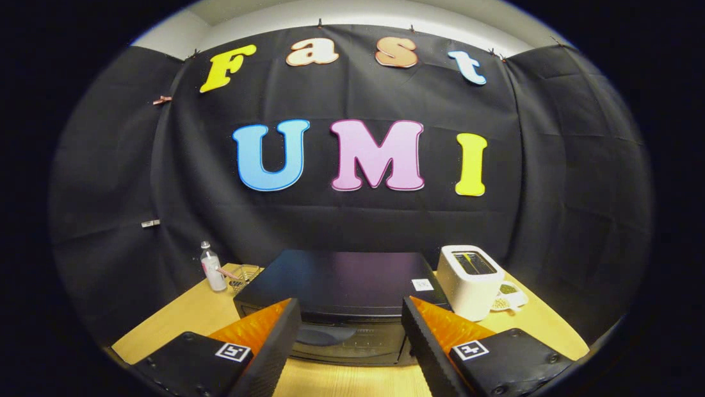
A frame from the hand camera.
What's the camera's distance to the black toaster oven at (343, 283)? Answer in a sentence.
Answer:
The black toaster oven at (343, 283) has a depth from the camera of 30.5 cm.
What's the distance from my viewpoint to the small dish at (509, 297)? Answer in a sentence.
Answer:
Relative to the camera, the small dish at (509, 297) sits at a depth of 39.7 cm.
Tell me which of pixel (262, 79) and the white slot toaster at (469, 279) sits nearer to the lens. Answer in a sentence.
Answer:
Between pixel (262, 79) and the white slot toaster at (469, 279), the lens is nearest to the white slot toaster at (469, 279).
